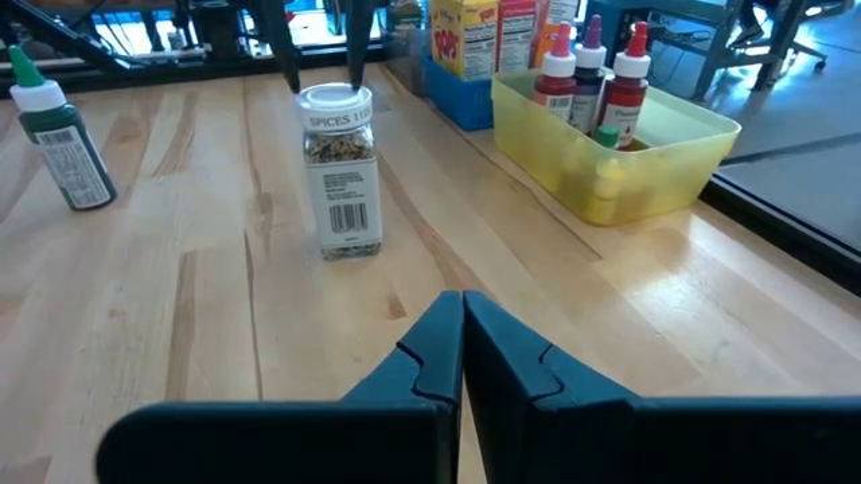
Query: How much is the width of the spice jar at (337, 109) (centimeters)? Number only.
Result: 4.0
